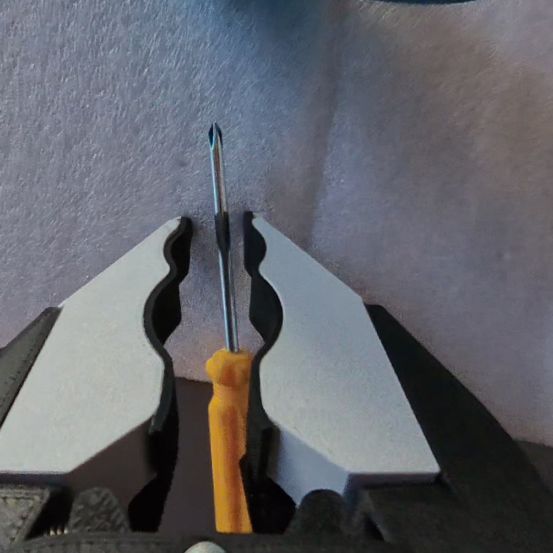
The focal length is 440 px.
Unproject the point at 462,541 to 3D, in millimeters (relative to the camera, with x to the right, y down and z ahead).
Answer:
(23, 33, 61)

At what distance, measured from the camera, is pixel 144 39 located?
0.462 ft

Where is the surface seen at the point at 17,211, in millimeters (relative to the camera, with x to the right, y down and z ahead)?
(-90, -23, 143)

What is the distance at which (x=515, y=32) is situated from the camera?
0.158 m

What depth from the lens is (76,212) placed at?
0.477 ft

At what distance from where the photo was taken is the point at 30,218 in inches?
5.66

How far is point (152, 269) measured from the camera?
10.4 cm

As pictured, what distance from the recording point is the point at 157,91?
0.471ft

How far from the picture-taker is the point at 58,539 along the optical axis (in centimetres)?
5.1

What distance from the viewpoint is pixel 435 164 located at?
0.527 feet

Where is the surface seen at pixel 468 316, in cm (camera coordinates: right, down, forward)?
(6.7, 1.4, 17.0)

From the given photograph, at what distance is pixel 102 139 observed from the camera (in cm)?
14.3
